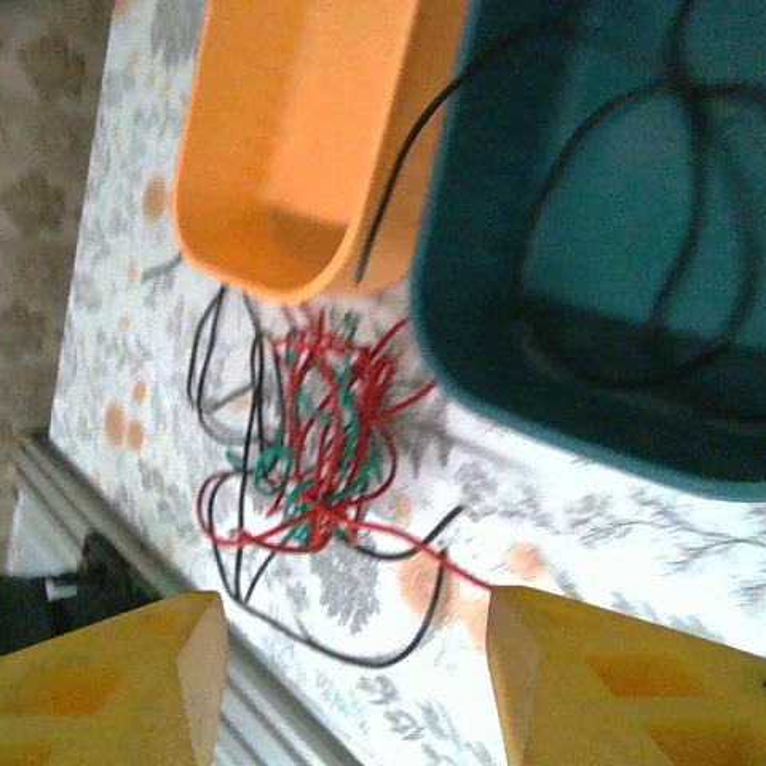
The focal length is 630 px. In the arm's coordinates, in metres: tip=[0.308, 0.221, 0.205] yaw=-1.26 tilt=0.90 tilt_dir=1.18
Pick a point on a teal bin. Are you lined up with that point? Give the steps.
Teal bin: pixel (608, 232)
Where the gripper would land if lowered vertically: (709, 508)
Offset right in the image ≈ -0.027 m
Offset up in the image ≈ 0.111 m
Image right, in the arm's axes = (cos(yaw), sin(yaw)) = (cos(-1.26), sin(-1.26)) = (0.306, -0.952)
Image up, in the arm's axes = (-sin(yaw), cos(yaw)) = (0.952, 0.306)
Move = offset right * image right + offset up * image up = -0.027 * (0.306, -0.952) + 0.111 * (0.952, 0.306) = (0.097, 0.060) m
New position = tip + move = (0.308, 0.221) + (0.097, 0.060) = (0.405, 0.281) m
Distance to move = sqrt(0.097^2 + 0.060^2) = 0.114 m
Lined up (within 0.02 m)? 0.114 >= 0.02, so no
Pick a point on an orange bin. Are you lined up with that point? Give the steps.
Orange bin: pixel (310, 91)
Where the gripper would land if lowered vertically: (709, 508)
Offset right in the image ≈ -0.200 m
Offset up in the image ≈ 0.243 m
Image right, in the arm's axes = (cos(yaw), sin(yaw)) = (cos(-1.26), sin(-1.26)) = (0.306, -0.952)
Image up, in the arm's axes = (-sin(yaw), cos(yaw)) = (0.952, 0.306)
Move = offset right * image right + offset up * image up = -0.200 * (0.306, -0.952) + 0.243 * (0.952, 0.306) = (0.170, 0.265) m
New position = tip + move = (0.308, 0.221) + (0.170, 0.265) = (0.478, 0.486) m
Distance to move = sqrt(0.170^2 + 0.265^2) = 0.315 m
Lined up (within 0.02 m)? 0.315 >= 0.02, so no
